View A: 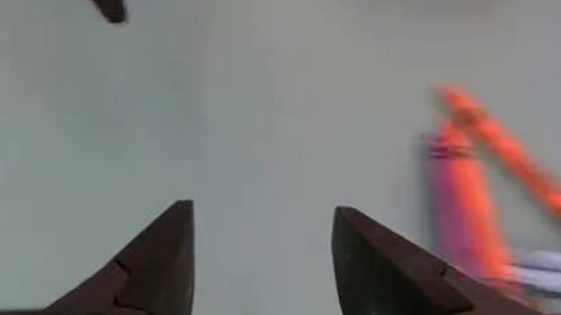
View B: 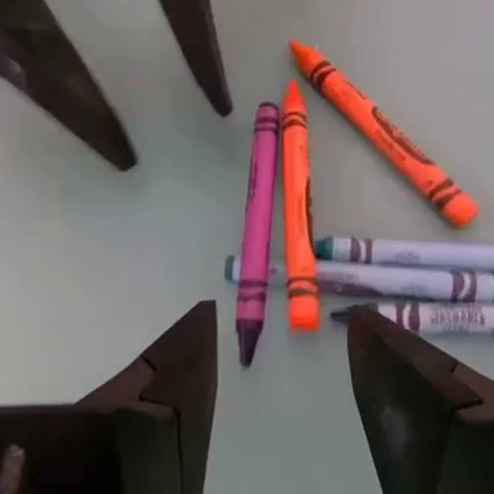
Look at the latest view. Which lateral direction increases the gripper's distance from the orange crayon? Left.
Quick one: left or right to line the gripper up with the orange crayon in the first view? Right.
